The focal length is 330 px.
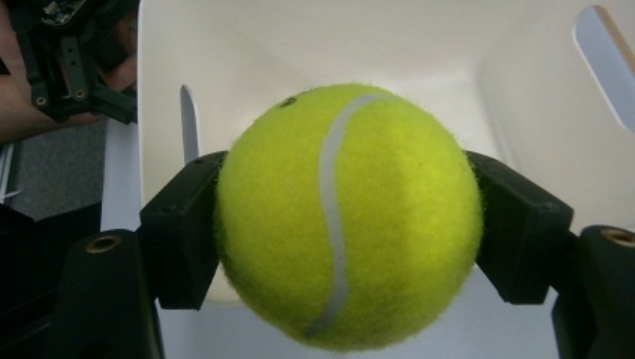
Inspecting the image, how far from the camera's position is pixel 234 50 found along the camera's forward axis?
23.4 centimetres

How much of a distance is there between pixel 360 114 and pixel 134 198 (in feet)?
0.921

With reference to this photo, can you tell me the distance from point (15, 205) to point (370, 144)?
1.409m

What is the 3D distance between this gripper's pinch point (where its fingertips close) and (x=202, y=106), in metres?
0.145

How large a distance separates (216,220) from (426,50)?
256 millimetres

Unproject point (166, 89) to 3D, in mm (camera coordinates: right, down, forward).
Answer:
(-77, -46, 166)

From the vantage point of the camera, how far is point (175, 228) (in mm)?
70

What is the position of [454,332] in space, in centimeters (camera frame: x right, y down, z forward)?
(10.2, 11.4, 24.0)

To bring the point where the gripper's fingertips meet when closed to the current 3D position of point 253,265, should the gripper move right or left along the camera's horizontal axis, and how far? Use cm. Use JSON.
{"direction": "left", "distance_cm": 2.3}

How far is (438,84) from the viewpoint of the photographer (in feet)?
0.980

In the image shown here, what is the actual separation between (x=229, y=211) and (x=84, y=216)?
42.9 centimetres

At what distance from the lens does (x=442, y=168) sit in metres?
0.072

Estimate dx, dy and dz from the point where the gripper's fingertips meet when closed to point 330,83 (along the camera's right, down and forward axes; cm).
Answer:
(0.3, -9.4, 18.3)

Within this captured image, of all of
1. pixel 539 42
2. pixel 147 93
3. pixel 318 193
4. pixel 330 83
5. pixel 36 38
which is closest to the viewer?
pixel 318 193

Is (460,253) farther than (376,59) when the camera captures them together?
No

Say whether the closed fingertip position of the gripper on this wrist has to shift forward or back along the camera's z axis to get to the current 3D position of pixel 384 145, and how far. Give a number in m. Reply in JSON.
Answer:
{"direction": "back", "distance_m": 0.043}

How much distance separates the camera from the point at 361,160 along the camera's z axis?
0.220ft

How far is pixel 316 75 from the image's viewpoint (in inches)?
11.19

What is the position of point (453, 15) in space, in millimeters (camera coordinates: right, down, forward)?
(104, -125, 247)

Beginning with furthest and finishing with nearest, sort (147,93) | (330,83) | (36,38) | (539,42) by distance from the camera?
(330,83)
(539,42)
(36,38)
(147,93)

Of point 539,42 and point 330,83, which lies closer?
point 539,42

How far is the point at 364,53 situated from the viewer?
0.888ft

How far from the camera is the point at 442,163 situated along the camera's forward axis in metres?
0.073

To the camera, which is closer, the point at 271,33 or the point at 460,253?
the point at 460,253

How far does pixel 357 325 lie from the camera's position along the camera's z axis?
2.73 inches

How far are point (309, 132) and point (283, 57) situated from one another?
0.210m
